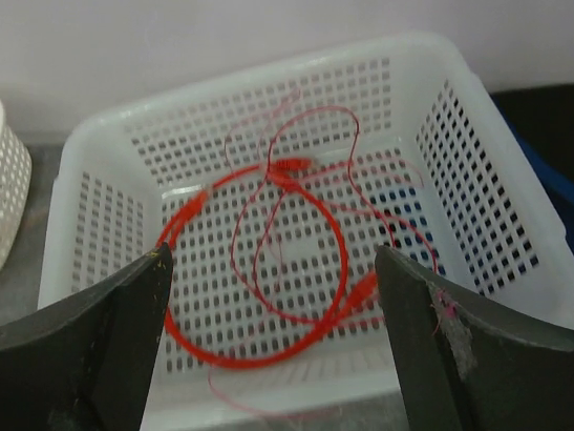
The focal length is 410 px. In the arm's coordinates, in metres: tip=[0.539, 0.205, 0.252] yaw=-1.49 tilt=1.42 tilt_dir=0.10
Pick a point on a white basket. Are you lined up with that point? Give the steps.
White basket: pixel (517, 272)
Going straight down, the gripper lands at: (318, 364)
Gap right in the image ≈ 0.143 m
Gap up in the image ≈ 0.041 m
Image right, in the arm's axes = (cos(yaw), sin(yaw)) = (cos(-1.49), sin(-1.49)) = (0.081, -0.997)
Image up, in the arm's axes = (-sin(yaw), cos(yaw)) = (0.997, 0.081)
Move = gap right × image right + gap up × image up = 0.143 × (0.081, -0.997) + 0.041 × (0.997, 0.081) = (0.052, -0.139) m
Target = tip + move = (0.539, 0.205) + (0.052, -0.139) = (0.591, 0.066) m
Distance to move = √(0.052² + (-0.139)²) = 0.148 m
Lined up (within 0.02 m)? 0.148 ≥ 0.02, so no
